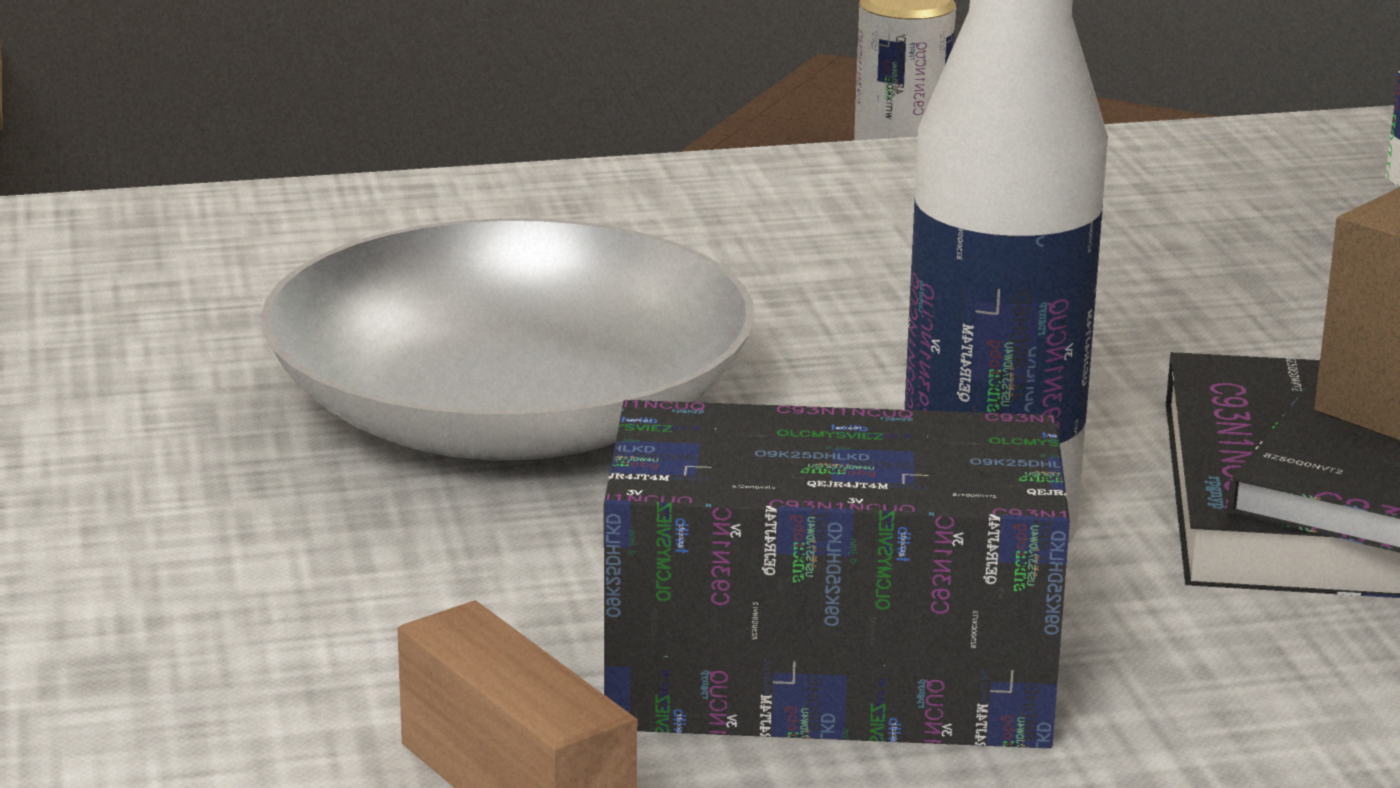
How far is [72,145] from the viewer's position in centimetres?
343.5

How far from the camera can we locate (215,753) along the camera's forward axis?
0.827m

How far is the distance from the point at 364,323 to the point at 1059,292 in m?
0.289

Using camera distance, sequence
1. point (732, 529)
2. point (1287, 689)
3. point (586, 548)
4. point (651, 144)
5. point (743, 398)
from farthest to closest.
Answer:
point (651, 144)
point (743, 398)
point (586, 548)
point (1287, 689)
point (732, 529)

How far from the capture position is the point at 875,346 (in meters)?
1.094

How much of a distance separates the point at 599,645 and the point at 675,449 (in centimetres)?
8.1

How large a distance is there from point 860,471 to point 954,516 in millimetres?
36

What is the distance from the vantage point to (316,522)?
95.7cm

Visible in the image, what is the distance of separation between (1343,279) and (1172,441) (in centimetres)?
10.5

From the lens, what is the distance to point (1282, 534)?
916mm

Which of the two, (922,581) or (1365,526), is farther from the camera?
(1365,526)

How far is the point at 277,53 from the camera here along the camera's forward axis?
3760 mm

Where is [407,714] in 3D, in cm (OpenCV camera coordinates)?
(-8.4, 9.2, 82.3)

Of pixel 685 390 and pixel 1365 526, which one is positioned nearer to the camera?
pixel 1365 526

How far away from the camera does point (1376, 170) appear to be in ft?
4.185

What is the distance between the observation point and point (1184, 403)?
1000mm

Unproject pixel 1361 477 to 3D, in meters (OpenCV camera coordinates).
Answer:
(0.213, 0.027, 0.921)
